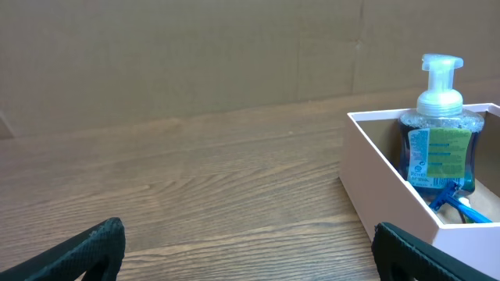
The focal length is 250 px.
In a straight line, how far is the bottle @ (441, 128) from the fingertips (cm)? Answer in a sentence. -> The bottle @ (441, 128) is located 28.7 cm from the end effector's fingertips.
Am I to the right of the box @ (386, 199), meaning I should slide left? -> no
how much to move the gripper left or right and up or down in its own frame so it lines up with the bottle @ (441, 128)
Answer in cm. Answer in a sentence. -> In gripper coordinates, pointing the fingers straight at the bottle @ (441, 128) calls for a shift of 21.4 cm right and 3.8 cm down.
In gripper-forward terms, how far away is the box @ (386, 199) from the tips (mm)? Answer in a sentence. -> The forward offset of the box @ (386, 199) from the gripper's fingertips along the gripper's pointing direction is 121 mm.
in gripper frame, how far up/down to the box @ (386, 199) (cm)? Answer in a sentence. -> The TCP, moving up or down in the gripper's frame to center on the box @ (386, 199), needs to go 8.3 cm down.
